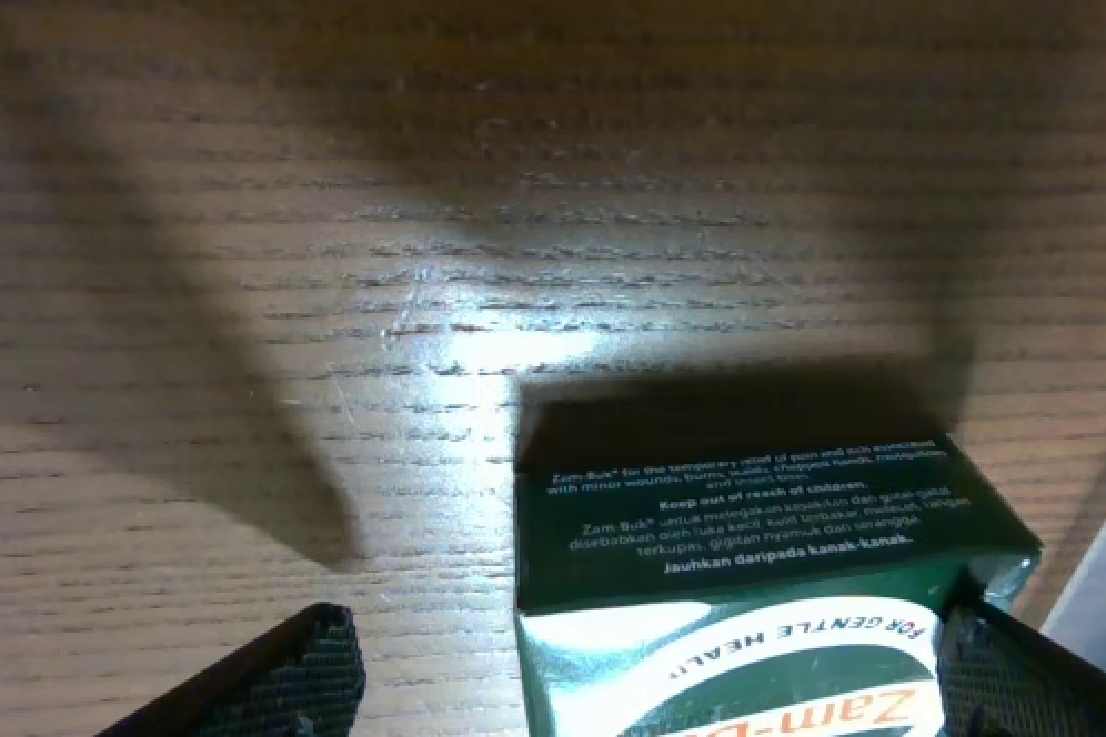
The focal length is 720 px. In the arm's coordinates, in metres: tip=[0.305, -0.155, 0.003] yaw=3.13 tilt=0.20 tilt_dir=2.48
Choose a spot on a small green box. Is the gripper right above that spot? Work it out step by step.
Small green box: pixel (738, 580)
Spot straight below the gripper: (622, 638)
Offset right in the picture: about 0.012 m
Offset up in the picture: about 0.018 m
Picture right, in the arm's axes = (cos(yaw), sin(yaw)) = (cos(3.13), sin(3.13)) = (-1.000, 0.012)
Picture up, in the arm's axes = (-sin(yaw), cos(yaw)) = (-0.012, -1.000)
Move = offset right * picture right + offset up * picture up = 0.012 * (-1.000, 0.012) + 0.018 * (-0.012, -1.000) = (-0.012, -0.018) m
Goal = tip + move = (0.305, -0.155) + (-0.012, -0.018) = (0.293, -0.173) m
Length of the move = sqrt((-0.012)^2 + (-0.018)^2) = 0.022 m
Lined up (within 0.02 m)? 0.022 >= 0.02, so no
